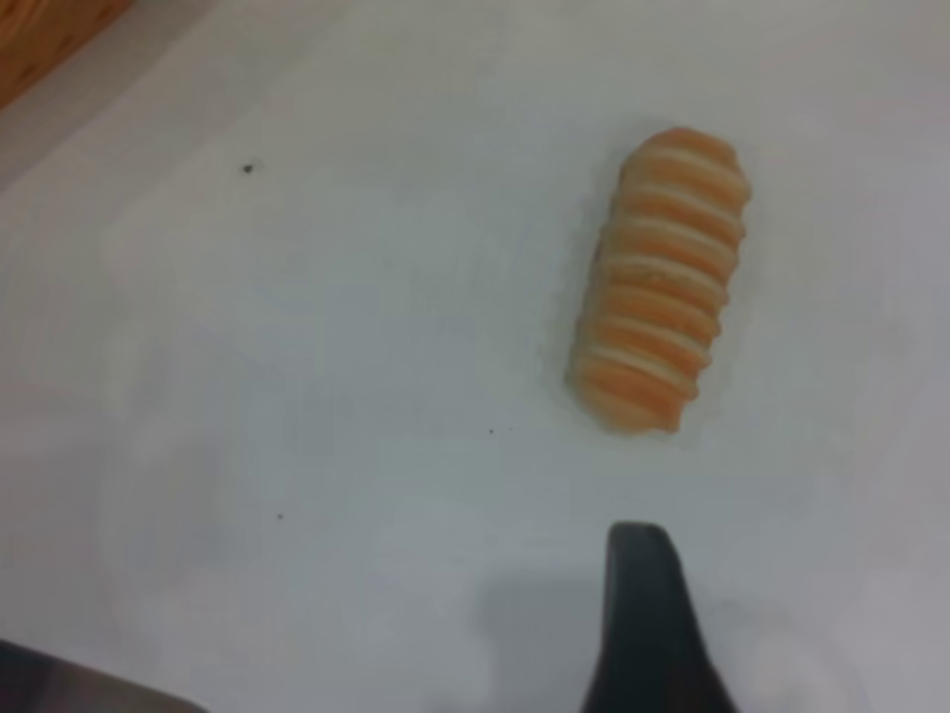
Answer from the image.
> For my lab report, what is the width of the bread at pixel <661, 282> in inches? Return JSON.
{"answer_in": 2.5}
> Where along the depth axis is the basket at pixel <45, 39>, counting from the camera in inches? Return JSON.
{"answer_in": 16.5}
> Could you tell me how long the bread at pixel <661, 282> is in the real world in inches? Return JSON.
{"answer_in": 5.7}
